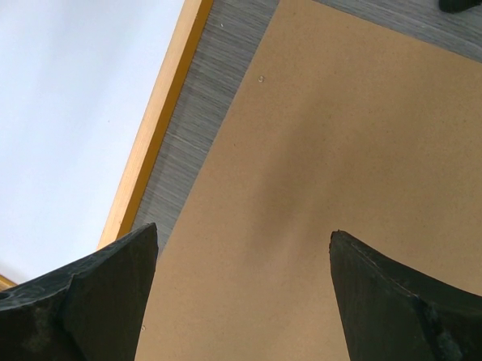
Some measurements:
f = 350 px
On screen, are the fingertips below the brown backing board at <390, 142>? yes
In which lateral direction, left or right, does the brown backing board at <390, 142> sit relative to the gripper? right
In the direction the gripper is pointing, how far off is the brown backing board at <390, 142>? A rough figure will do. 12 centimeters
